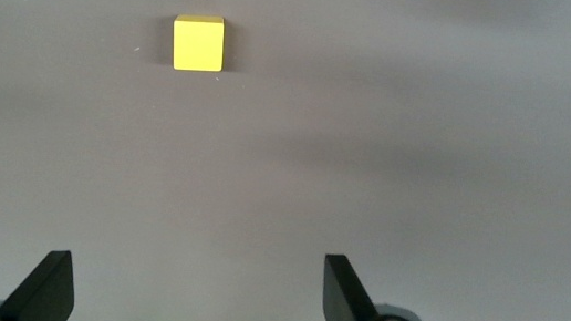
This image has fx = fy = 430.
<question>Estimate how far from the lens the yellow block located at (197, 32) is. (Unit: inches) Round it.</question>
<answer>17 inches, roughly.</answer>
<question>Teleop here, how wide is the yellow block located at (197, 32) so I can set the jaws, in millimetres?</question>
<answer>About 49 millimetres, judging by the image.</answer>
